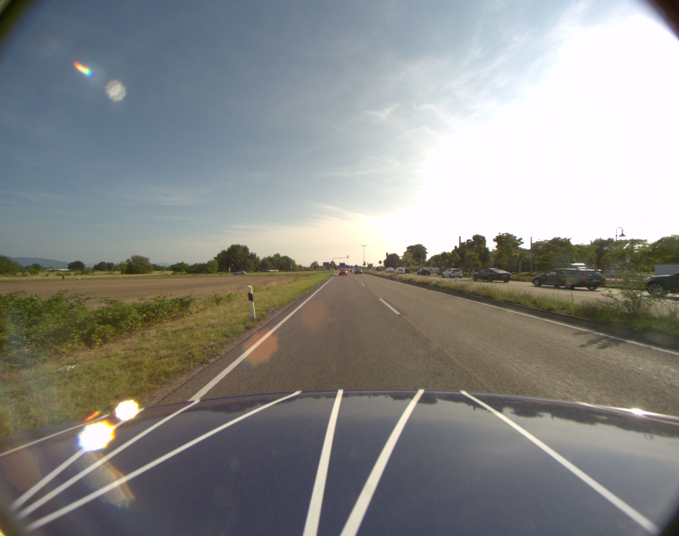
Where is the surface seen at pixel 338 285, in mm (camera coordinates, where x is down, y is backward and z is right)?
(1385, -21758, -172)

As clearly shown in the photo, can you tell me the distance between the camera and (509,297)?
859 centimetres

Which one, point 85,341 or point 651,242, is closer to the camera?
point 85,341

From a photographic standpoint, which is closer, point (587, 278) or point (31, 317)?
point (31, 317)

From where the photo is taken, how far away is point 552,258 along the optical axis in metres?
54.5

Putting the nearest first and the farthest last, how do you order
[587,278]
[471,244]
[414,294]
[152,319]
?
[152,319], [414,294], [587,278], [471,244]

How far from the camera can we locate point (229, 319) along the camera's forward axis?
806 centimetres

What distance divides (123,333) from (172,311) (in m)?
1.63

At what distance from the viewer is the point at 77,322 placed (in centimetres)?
737

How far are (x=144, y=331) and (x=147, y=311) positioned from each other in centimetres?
75

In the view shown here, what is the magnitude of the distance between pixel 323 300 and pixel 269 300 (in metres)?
2.89

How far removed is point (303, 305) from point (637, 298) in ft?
33.4

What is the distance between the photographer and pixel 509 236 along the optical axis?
31994mm

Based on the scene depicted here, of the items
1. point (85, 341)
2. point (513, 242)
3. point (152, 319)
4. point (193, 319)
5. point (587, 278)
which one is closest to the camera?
point (85, 341)

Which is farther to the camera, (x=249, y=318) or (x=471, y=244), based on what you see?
(x=471, y=244)

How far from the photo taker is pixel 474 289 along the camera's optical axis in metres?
11.3

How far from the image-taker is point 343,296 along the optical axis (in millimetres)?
13929

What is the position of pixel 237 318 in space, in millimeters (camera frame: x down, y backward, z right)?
(1664, -8369, -3621)

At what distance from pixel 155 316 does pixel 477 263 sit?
46.9 metres

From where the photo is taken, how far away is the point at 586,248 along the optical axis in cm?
6521

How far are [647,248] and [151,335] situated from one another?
78.8 metres

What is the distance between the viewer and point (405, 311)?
890 cm

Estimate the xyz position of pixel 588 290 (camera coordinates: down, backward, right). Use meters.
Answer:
(1.40, -16.68, 17.33)
